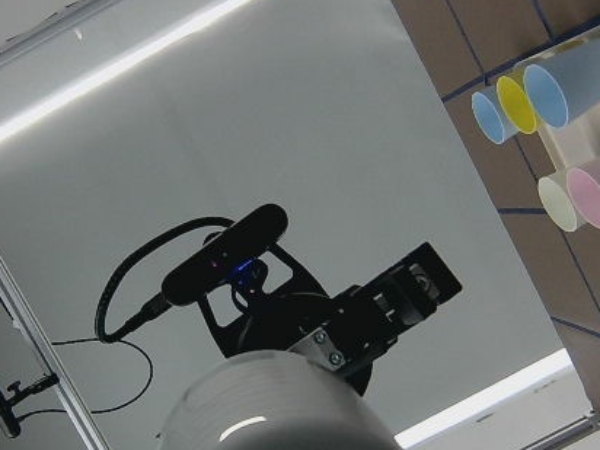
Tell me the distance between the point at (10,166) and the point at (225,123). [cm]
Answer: Approximately 84.0 centimetres.
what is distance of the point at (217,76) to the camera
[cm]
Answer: Approximately 257.7 centimetres.
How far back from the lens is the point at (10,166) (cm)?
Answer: Approximately 253.8 centimetres.
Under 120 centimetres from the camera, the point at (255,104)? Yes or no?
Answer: No.
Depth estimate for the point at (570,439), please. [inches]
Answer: Approximately 54.9 inches.
